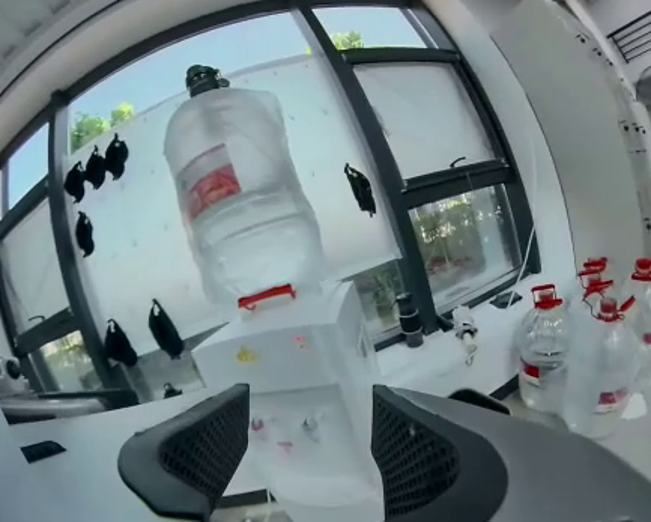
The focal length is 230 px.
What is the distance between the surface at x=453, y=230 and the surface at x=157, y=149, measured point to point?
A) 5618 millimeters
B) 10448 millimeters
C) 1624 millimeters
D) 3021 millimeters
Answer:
C) 1624 millimeters
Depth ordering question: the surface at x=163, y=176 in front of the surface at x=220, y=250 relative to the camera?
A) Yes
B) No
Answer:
B) No
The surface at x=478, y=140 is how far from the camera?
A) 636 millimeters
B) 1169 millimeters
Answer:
B) 1169 millimeters
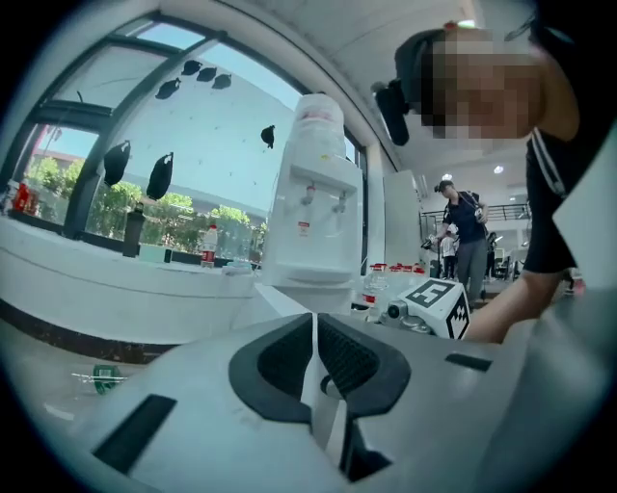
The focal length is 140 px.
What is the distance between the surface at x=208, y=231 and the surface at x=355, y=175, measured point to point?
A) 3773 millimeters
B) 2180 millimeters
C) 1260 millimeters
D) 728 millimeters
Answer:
D) 728 millimeters
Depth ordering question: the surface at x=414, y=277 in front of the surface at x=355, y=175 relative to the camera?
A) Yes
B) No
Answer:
B) No
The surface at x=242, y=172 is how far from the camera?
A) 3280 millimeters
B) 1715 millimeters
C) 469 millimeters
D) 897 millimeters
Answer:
D) 897 millimeters
